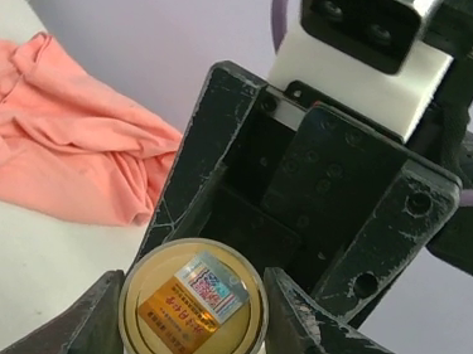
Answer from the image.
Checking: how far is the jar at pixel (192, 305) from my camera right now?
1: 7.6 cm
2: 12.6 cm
2
